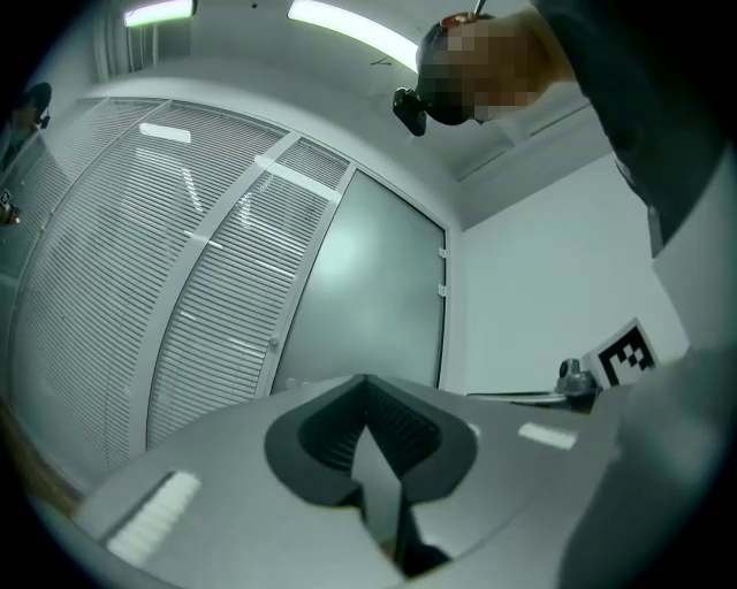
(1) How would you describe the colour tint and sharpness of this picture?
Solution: Greenish tint, slightly soft
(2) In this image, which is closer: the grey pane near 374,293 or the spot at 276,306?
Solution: The spot at 276,306.
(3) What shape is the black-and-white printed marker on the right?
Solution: It is a square, seen tilted at an angle.
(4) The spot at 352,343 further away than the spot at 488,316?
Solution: Nope.
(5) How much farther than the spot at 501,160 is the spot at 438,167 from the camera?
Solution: 16.8 in.
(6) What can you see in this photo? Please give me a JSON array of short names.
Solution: ["person in a dark top", "headgear", "ceiling lights", "window blinds", "frosted glass door", "white wall", "black-and-white square marker", "gripper jaws", "table"]
